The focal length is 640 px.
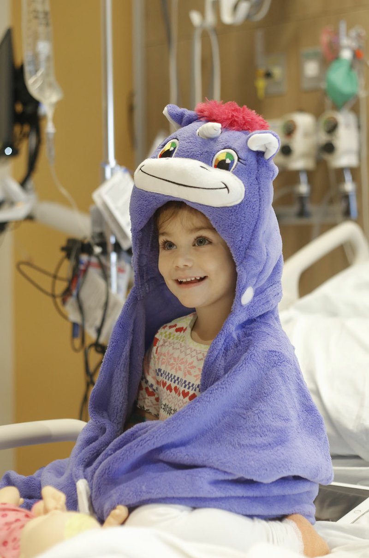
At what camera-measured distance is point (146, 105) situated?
2912 mm

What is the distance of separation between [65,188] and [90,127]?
0.29 metres

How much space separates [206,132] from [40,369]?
2.13m

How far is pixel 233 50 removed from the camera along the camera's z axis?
2652 millimetres

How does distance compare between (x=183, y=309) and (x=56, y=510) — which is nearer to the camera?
(x=56, y=510)

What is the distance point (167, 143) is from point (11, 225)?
6.05 ft

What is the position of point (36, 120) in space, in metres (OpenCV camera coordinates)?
(-0.47, -0.50, 2.04)

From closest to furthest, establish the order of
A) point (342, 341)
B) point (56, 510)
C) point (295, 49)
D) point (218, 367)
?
point (56, 510) → point (218, 367) → point (342, 341) → point (295, 49)

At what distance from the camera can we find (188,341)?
110 centimetres

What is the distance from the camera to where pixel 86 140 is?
9.34 ft

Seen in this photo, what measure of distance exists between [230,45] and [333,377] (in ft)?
5.63

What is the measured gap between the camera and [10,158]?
1.92 m

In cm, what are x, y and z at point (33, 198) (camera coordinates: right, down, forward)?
(-46, -25, 196)

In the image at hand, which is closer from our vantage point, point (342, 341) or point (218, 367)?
point (218, 367)

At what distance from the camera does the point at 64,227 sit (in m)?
1.89

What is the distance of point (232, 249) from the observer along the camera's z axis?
96 cm

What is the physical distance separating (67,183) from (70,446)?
3.76 ft

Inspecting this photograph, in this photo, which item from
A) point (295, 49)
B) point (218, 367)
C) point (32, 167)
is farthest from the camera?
point (295, 49)

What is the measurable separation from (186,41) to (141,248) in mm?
1891

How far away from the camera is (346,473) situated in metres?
1.30

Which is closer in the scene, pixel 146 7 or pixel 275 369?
pixel 275 369

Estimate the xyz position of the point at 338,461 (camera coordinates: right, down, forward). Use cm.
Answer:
(33, 39, 138)

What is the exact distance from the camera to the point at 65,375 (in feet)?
9.44
